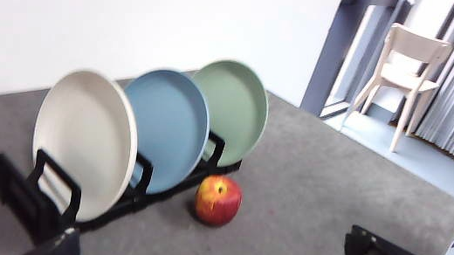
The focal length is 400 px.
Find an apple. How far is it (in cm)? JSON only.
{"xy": [219, 194], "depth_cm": 59.5}
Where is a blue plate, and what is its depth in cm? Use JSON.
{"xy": [168, 105], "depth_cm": 64.8}
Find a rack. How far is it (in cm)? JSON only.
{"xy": [32, 207], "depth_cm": 51.4}
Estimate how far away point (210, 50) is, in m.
1.18
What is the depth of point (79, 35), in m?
0.85
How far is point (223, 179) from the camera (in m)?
0.62
